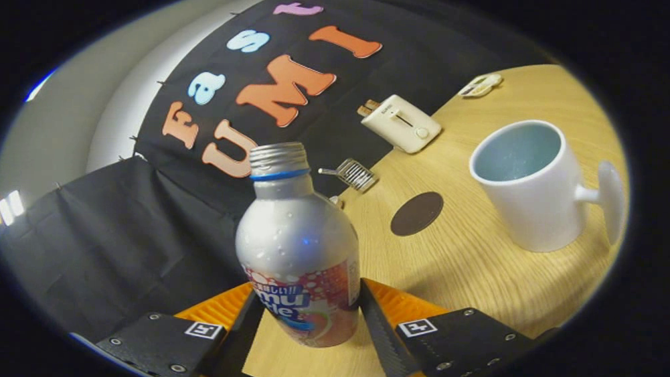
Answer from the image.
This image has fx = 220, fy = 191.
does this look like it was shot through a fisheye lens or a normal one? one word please fisheye
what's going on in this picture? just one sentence a gripper is holding an open bottle over a wooden table with a mug, a small toaster and a dark round coaster on it, in front of black cloth with colorful letters.
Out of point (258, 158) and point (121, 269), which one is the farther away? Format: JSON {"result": "point (121, 269)"}
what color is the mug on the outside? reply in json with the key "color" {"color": "white"}
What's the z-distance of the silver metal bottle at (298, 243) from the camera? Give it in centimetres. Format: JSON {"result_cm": 9.0}
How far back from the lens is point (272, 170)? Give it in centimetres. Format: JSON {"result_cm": 9.5}
